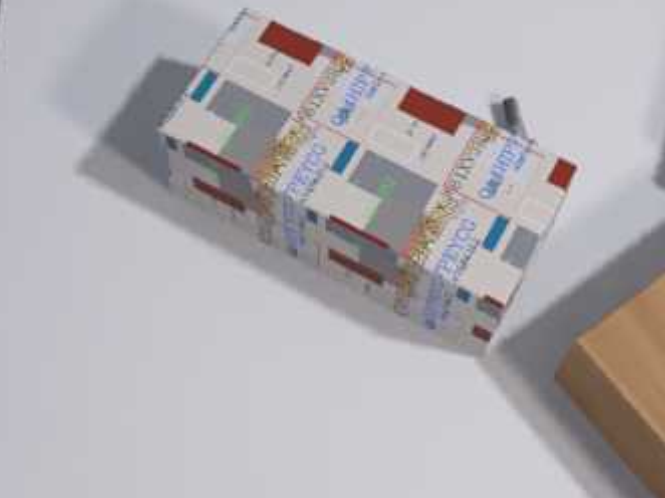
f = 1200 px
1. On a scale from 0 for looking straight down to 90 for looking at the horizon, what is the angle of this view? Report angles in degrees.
23°
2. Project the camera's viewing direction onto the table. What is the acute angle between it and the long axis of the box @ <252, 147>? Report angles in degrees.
62°
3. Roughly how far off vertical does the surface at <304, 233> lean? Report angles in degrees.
0°
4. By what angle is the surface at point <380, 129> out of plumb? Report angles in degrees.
90°
